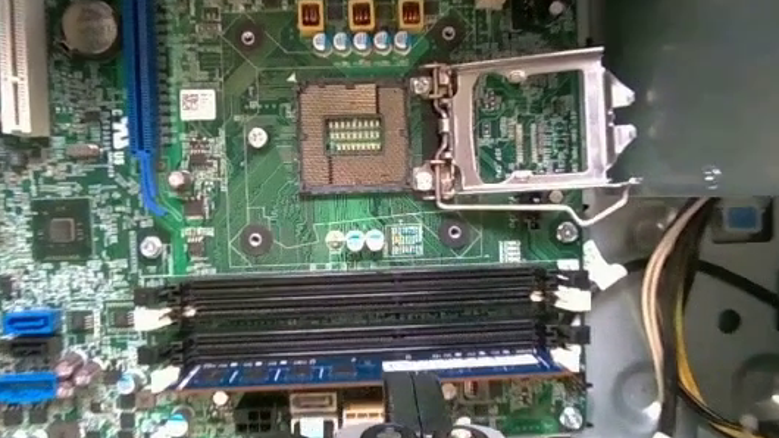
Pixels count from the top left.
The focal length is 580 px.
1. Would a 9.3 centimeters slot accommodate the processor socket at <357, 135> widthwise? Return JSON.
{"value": true}
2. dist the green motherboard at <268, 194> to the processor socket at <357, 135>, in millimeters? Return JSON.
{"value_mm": 40}
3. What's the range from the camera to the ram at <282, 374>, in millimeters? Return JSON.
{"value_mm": 201}
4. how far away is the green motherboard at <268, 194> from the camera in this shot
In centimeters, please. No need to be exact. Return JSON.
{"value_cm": 22}
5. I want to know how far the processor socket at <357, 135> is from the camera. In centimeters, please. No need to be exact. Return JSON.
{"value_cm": 22}
